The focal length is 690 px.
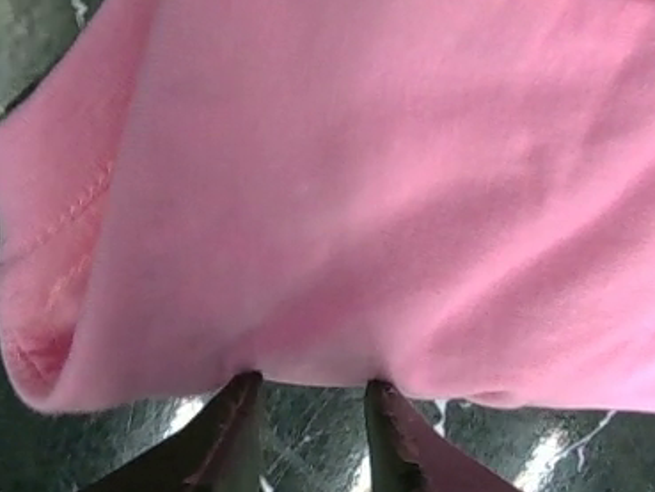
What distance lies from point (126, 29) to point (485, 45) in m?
0.059

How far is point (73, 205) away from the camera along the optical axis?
0.122 m

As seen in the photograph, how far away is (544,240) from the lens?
0.464ft

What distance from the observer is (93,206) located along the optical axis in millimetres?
123

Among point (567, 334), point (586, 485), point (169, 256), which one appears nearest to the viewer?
point (169, 256)

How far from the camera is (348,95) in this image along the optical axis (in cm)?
12.1

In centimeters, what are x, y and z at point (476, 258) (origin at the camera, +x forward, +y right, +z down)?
(14.1, 3.0, 0.3)

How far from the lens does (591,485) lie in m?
0.197

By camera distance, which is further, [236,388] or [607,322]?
[607,322]

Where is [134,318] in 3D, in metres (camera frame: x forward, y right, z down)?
(0.133, -0.038, 0.014)

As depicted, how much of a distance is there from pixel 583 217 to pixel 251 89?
0.071 metres

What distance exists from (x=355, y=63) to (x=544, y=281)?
0.204 ft

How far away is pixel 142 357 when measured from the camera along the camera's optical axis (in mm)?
138

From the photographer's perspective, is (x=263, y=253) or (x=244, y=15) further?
(x=263, y=253)

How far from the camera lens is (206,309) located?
0.137m

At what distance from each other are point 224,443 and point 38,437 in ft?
0.220

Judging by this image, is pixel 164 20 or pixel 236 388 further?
pixel 236 388

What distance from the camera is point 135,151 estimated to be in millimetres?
120

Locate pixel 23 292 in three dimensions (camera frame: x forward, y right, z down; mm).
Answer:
(127, -56, 9)

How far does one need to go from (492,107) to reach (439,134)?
0.035 feet

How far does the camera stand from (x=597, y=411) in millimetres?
181

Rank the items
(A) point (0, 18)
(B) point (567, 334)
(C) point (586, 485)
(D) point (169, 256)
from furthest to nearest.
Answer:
(C) point (586, 485) → (B) point (567, 334) → (D) point (169, 256) → (A) point (0, 18)

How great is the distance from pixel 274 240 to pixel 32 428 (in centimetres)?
6.8
